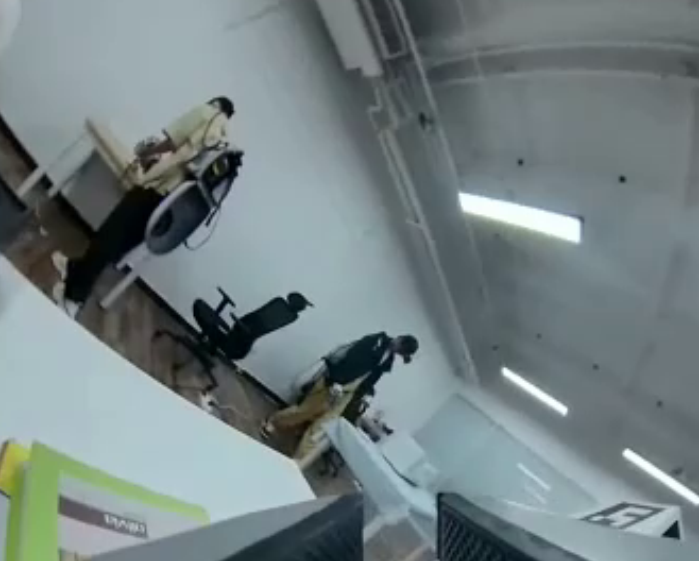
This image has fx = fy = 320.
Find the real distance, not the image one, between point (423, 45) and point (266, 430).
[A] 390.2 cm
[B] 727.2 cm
A
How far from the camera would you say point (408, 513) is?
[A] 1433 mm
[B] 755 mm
A
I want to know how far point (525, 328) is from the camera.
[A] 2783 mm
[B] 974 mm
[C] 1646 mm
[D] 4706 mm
D
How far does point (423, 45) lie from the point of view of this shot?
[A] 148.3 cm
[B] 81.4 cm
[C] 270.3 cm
C
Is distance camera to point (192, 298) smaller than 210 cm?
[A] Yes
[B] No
B
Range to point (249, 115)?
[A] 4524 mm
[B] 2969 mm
B
